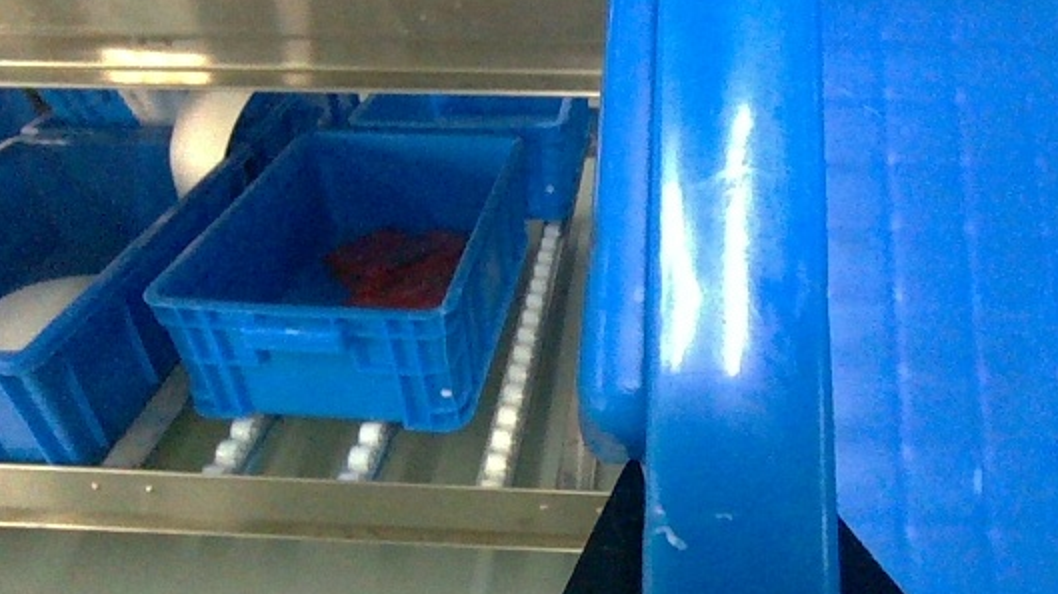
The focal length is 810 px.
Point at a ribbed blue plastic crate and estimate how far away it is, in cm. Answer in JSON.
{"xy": [271, 339], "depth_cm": 80.2}
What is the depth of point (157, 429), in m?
0.887
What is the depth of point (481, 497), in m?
0.809
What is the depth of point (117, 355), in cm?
83.9
